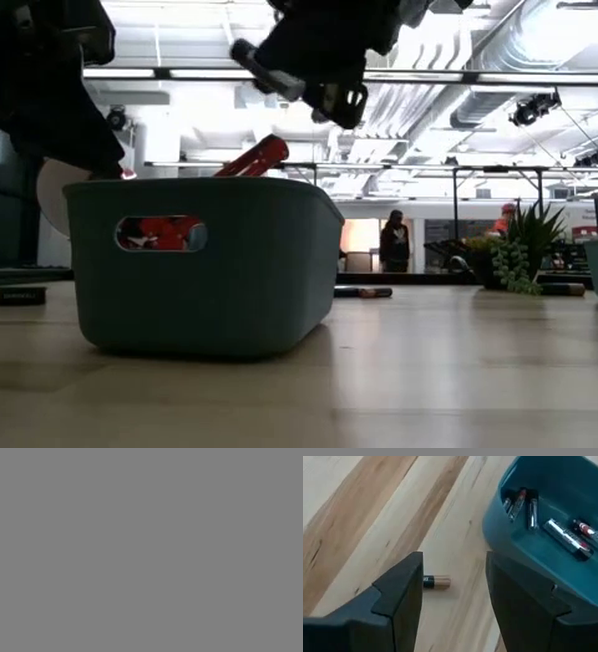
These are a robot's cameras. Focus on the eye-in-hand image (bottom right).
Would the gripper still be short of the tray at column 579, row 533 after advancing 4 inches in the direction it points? yes
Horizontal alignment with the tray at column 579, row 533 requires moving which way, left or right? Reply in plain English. I'm going with right.
